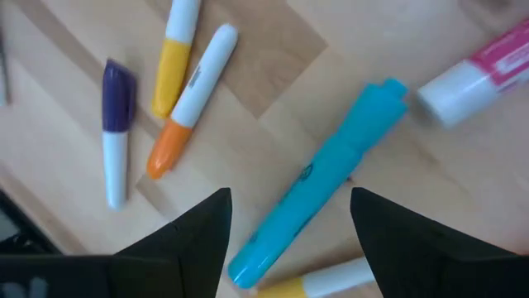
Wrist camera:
Q1. Would you mind estimating how wide the light-blue marker at (x=318, y=186) is in millimeters? Roughly is fine. Write numbers in words.
A1. sixteen millimetres

Q2. how far the light-blue marker at (x=318, y=186) from the purple-capped marker at (x=116, y=141)
Answer in millimeters. Roughly is fine. Write numbers in words.
A2. one hundred twelve millimetres

Q3. Check the length of the light-blue marker at (x=318, y=186). Answer in millimeters. Roughly is fine. Write numbers in words.
A3. one hundred twenty millimetres

